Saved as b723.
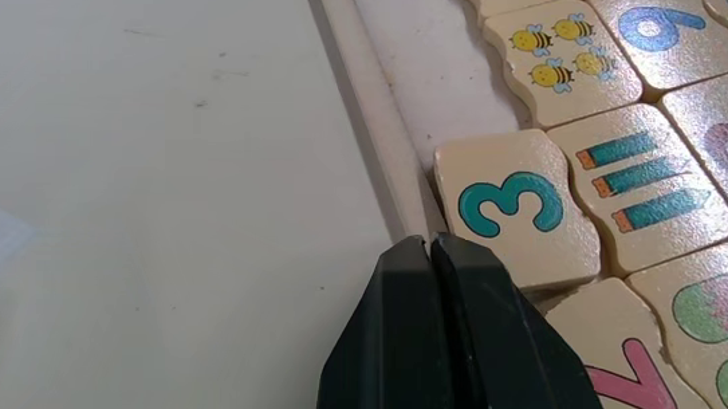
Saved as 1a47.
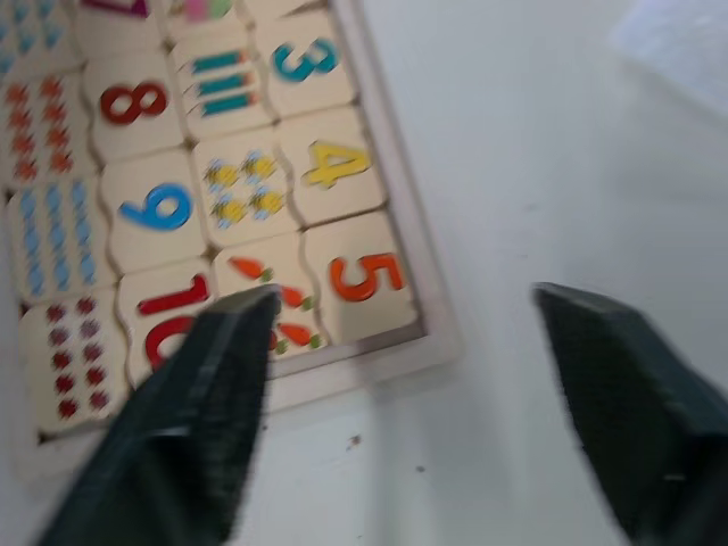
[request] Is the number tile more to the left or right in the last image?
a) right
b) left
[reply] b
